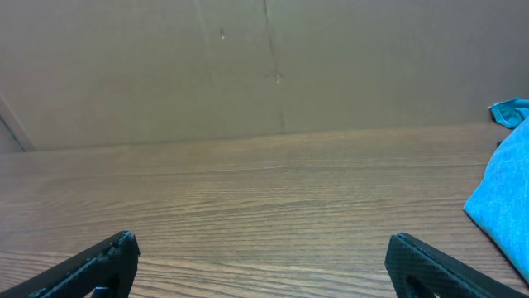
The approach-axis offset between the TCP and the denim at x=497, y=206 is 177 millimeters.
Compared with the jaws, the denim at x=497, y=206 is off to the right.
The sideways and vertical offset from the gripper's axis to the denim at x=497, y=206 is 266 millimeters right and 114 millimeters down.
